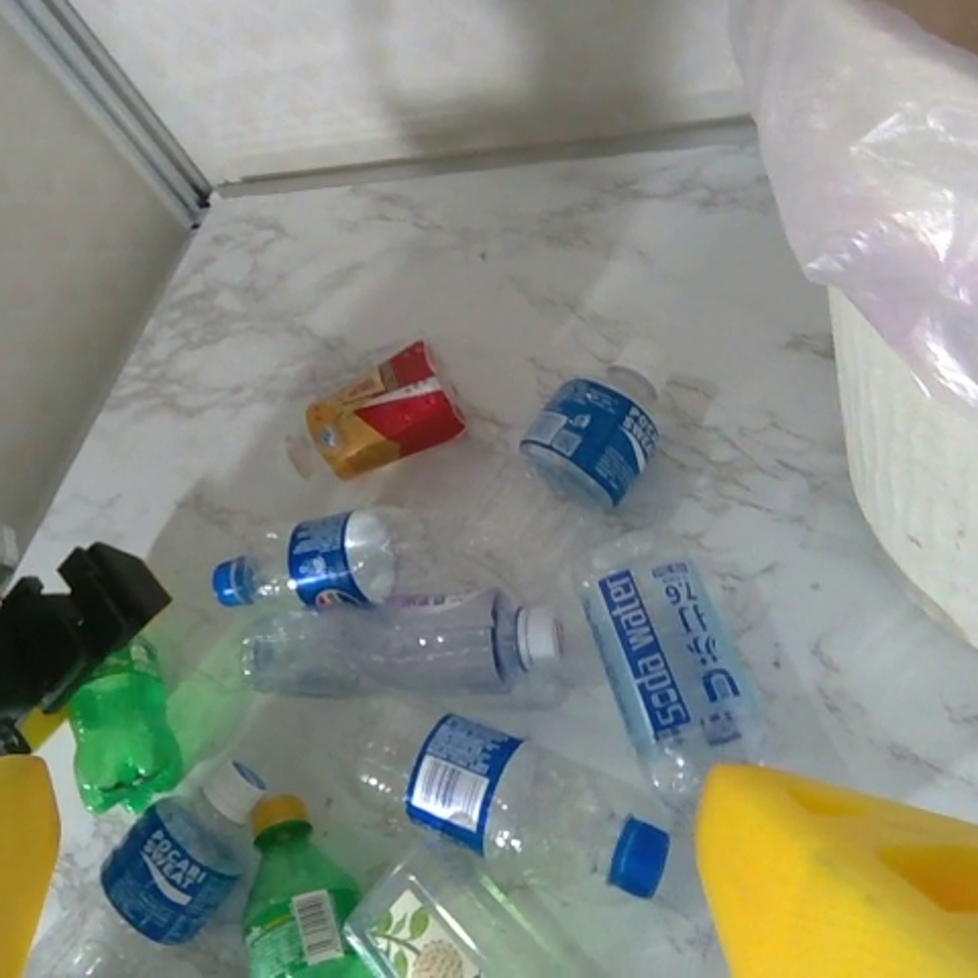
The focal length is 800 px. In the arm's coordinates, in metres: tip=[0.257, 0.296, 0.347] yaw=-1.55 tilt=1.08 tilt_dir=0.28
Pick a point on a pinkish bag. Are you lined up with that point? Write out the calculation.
Pinkish bag: pixel (903, 184)
Going straight down, the gripper lands at: (722, 968)
Gap right in the picture ≈ 0.090 m
Gap up in the picture ≈ 0.109 m
Picture right, in the arm's axes = (cos(yaw), sin(yaw)) = (cos(-1.55), sin(-1.55)) = (0.021, -1.000)
Picture up, in the arm's axes = (-sin(yaw), cos(yaw)) = (1.000, 0.021)
Move = gap right × picture right + gap up × picture up = 0.090 × (0.021, -1.000) + 0.109 × (1.000, 0.021) = (0.111, -0.088) m
Target = tip + move = (0.257, 0.296) + (0.111, -0.088) = (0.368, 0.208) m
Distance to move = √(0.111² + (-0.088)²) = 0.142 m
Lined up (within 0.02 m)? 0.142 ≥ 0.02, so no
